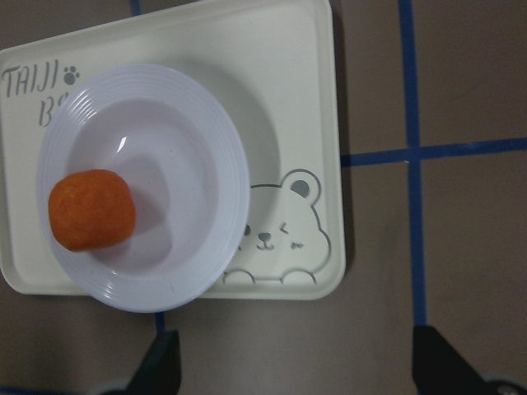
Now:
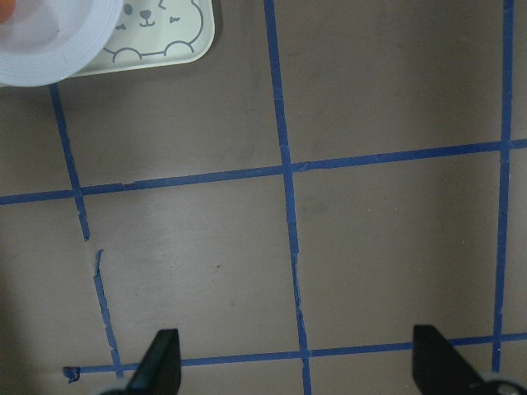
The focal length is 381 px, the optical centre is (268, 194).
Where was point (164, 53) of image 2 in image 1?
[281, 280]
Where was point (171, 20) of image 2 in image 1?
[293, 246]
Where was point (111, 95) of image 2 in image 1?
[218, 318]
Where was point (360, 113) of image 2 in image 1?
out of view
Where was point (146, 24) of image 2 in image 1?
[265, 247]
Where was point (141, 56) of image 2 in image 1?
[254, 280]
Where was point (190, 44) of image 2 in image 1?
[313, 275]
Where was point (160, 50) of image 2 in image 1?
[277, 276]
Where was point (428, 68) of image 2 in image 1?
out of view
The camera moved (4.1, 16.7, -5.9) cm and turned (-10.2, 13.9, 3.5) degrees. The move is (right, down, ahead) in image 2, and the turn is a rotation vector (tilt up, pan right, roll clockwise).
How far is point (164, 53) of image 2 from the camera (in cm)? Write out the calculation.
Match in image 1: (281, 280)
Lens distortion: small
Corrected for the turn = (281, 280) rotated by (10.2, -13.9, -3.5) degrees = (191, 213)
Disparity in y = 213 - 53 = 160 px
Pixels from centre = 213 - 194 = 19 px
Depth = (focal length * move down - pixels from centre * move ahead) / disparity = (381 * 16.7 - 19 * (-5.9)) / 160 = (6362.7 - (-112.1)) / 160 = 6474.8 / 160 = 40.5 cm
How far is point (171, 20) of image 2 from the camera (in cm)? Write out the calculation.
Match in image 1: (293, 246)
Lens distortion: small
Corrected for the turn = (293, 246) rotated by (10.2, -13.9, -3.5) degrees = (201, 179)
Disparity in y = 179 - 20 = 159 px
Pixels from centre = 179 - 194 = -15 px
Depth = (focal length * move down - pixels from centre * move ahead) / disparity = (381 * 16.7 - (-15) * (-5.9)) / 159 = (6362.7 - 88.5) / 159 = 6274.2 / 159 = 39.5 cm
